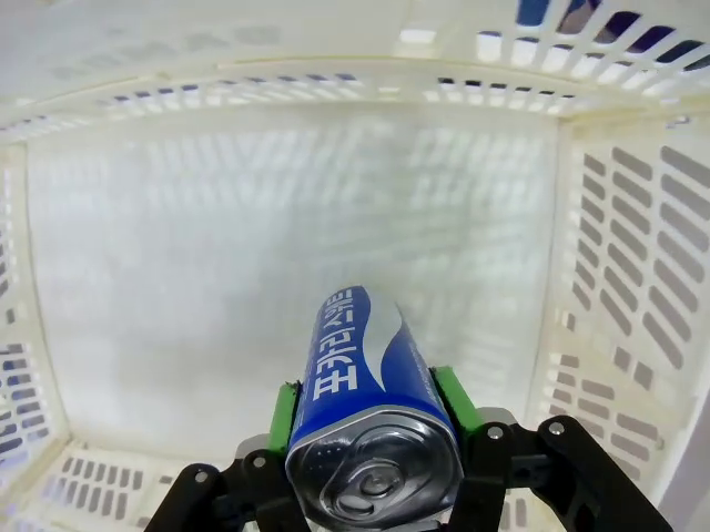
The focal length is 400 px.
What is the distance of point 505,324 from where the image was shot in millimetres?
232

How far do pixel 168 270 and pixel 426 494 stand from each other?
0.180m

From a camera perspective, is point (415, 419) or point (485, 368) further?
point (485, 368)

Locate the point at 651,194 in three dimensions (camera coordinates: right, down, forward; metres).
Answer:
(0.140, -0.037, 0.146)

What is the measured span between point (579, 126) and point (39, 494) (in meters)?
0.421

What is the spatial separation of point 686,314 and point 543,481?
0.339 feet

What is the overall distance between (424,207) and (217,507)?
6.88 inches

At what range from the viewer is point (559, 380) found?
220 mm

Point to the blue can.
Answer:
(357,366)

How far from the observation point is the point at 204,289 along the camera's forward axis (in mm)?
215

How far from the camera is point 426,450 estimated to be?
3.67 inches

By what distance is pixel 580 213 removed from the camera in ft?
0.666

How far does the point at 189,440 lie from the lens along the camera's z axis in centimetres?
23.6

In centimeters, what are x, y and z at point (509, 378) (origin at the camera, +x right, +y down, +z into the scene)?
(10.4, 6.7, 24.0)

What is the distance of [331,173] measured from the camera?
8.13 inches

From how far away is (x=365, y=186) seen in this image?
0.209m

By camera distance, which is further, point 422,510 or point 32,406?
point 32,406
